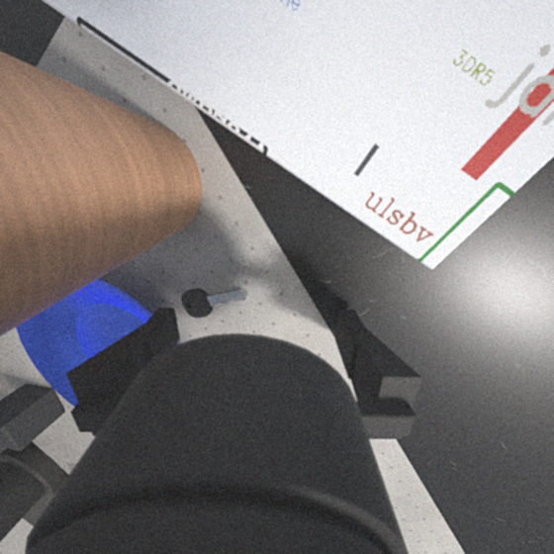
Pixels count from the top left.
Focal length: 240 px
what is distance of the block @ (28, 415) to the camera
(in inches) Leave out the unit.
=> 8.9
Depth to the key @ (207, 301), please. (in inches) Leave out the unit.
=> 6.0
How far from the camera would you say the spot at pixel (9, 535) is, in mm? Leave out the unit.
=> 459
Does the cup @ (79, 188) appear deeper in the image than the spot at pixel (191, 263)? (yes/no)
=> No.
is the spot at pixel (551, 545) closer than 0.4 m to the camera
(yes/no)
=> Yes.
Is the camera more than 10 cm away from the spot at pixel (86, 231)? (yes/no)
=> No.
